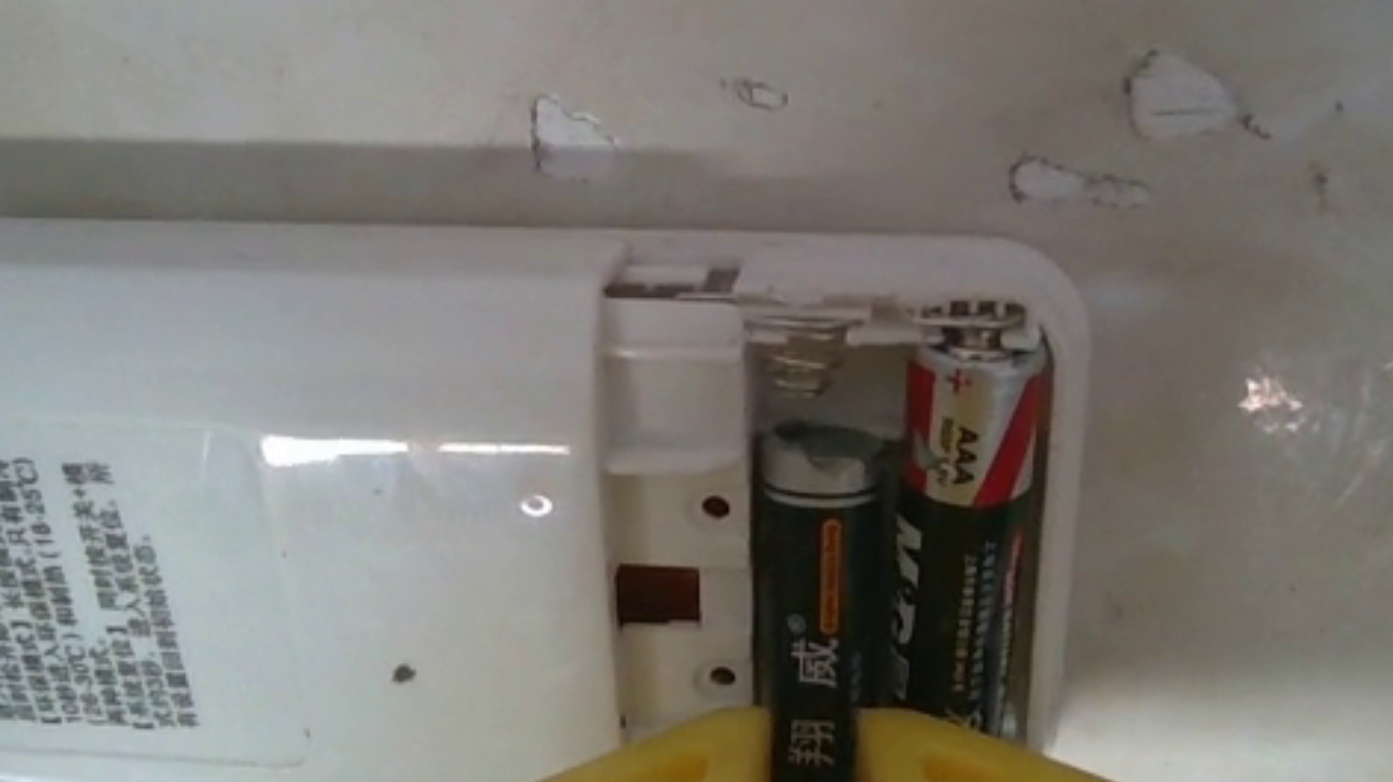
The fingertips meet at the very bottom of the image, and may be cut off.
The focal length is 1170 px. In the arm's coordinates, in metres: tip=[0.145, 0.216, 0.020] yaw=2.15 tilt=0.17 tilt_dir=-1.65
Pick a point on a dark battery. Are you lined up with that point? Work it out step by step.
Dark battery: at (818, 638)
Where the gripper would land: (820, 764)
Offset right in the image: about 0.000 m
Offset up in the image: about 0.012 m
Image right, in the arm's axes = (cos(yaw), sin(yaw)) = (cos(2.15), sin(2.15)) = (-0.547, 0.837)
Image up, in the arm's axes = (-sin(yaw), cos(yaw)) = (-0.837, -0.547)
Move = offset right * image right + offset up * image up = 0.000 * (-0.547, 0.837) + 0.012 * (-0.837, -0.547) = (-0.010, -0.007) m
Target = tip + move = (0.145, 0.216) + (-0.010, -0.007) = (0.135, 0.209) m
Length of the move = sqrt((-0.010)^2 + (-0.007)^2) = 0.012 m
Lined up (within 0.02 m)? 0.012 < 0.02, so yes
